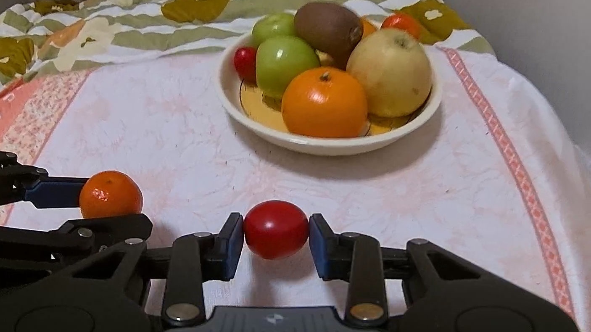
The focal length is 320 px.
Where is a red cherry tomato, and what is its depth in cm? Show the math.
Position in the image: (275, 228)
Opposite edges: (271, 200), (282, 258)
Size in pixels = √((282 − 271)² + (258 − 200)²) = 59 px
Real size ≈ 2.7 cm
Depth = focal length × real size / size in pixels = 320 × 2.7 / 59 = 14.6 cm
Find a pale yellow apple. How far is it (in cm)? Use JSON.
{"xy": [391, 73], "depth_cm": 21.0}
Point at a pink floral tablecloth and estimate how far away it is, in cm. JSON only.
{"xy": [169, 124], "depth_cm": 27.5}
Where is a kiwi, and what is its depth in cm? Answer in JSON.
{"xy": [328, 27], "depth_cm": 23.2}
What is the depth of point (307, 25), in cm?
24.4
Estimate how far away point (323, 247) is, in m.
0.106
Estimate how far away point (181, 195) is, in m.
0.221
